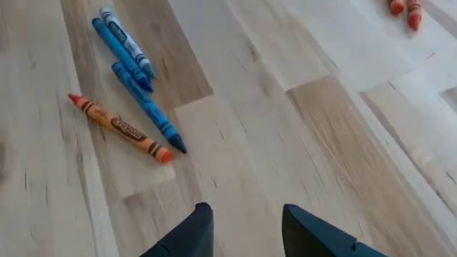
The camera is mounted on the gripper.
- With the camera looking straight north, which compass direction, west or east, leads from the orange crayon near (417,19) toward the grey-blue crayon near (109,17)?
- West
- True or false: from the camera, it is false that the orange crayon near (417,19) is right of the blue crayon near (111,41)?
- False
